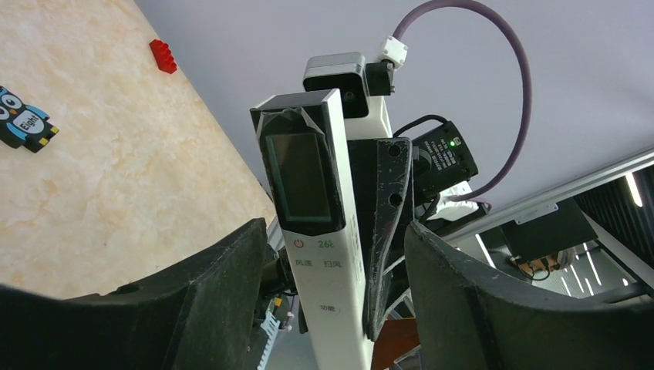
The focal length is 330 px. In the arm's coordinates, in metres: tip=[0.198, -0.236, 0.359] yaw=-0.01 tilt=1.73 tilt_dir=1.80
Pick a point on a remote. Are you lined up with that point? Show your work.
Remote: pixel (333, 285)
Spot straight below the gripper: (332, 228)
Offset right in the picture ~ 0.018 m
Offset up in the picture ~ -0.014 m
Picture right, in the arm's axes = (cos(yaw), sin(yaw)) = (cos(-0.01), sin(-0.01)) = (1.000, -0.010)
Picture up, in the arm's axes = (-sin(yaw), cos(yaw)) = (0.010, 1.000)
Move = offset right * picture right + offset up * picture up = 0.018 * (1.000, -0.010) + (-0.014) * (0.010, 1.000) = (0.018, -0.014) m
New position = tip + move = (0.198, -0.236) + (0.018, -0.014) = (0.216, -0.250) m
Distance to move = sqrt(0.018**2 + (-0.014)**2) = 0.023 m
Lined up (within 0.02 m)? 0.023 >= 0.02, so no
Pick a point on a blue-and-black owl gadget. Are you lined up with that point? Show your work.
Blue-and-black owl gadget: pixel (23, 119)
Spot straight below the gripper: (332, 228)
Offset right in the picture ~ -0.161 m
Offset up in the picture ~ 0.244 m
Picture right, in the arm's axes = (cos(yaw), sin(yaw)) = (cos(-0.01), sin(-0.01)) = (1.000, -0.010)
Picture up, in the arm's axes = (-sin(yaw), cos(yaw)) = (0.010, 1.000)
Move = offset right * picture right + offset up * picture up = -0.161 * (1.000, -0.010) + 0.244 * (0.010, 1.000) = (-0.159, 0.246) m
New position = tip + move = (0.198, -0.236) + (-0.159, 0.246) = (0.039, 0.010) m
Distance to move = sqrt((-0.159)**2 + 0.246**2) = 0.293 m
Lined up (within 0.02 m)? 0.293 >= 0.02, so no
